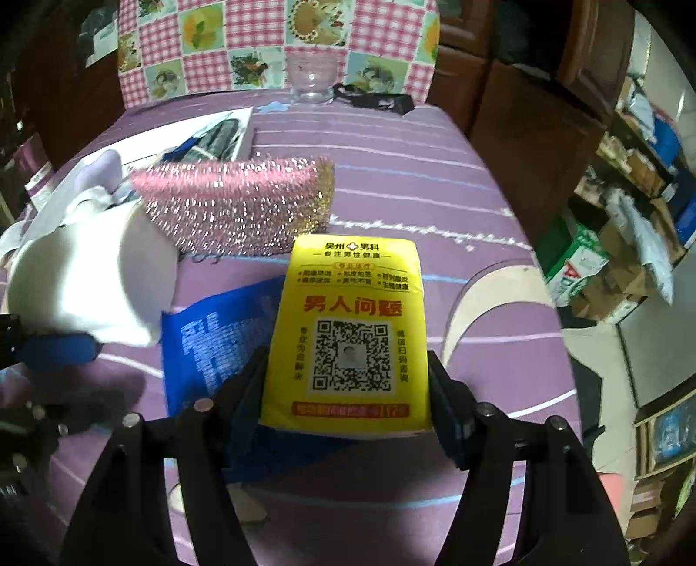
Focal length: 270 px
which of the spot at column 178, row 106 and the spot at column 419, row 139 does the camera see from farther away
The spot at column 178, row 106.

How far would I have to move to get from the spot at column 146, row 396 to the spot at column 178, row 106 in a straight line in cm?
About 60.7 cm.

How far is the spot at column 530, row 247 from me, looking through this camera in cm?
About 19.4 cm.

Compute the depth of the spot at column 272, row 282 in camera coordinates. Measure in cm.
About 15.1 cm.

From the camera, how far is the spot at column 528, row 124 in cm?
About 40.9 cm.

Which is more close to camera, the spot at column 389, row 83 or the spot at column 146, row 396?
The spot at column 146, row 396.

What distance is there between the spot at column 528, row 124 and the spot at column 530, row 247 in cm?
About 46.5 cm.

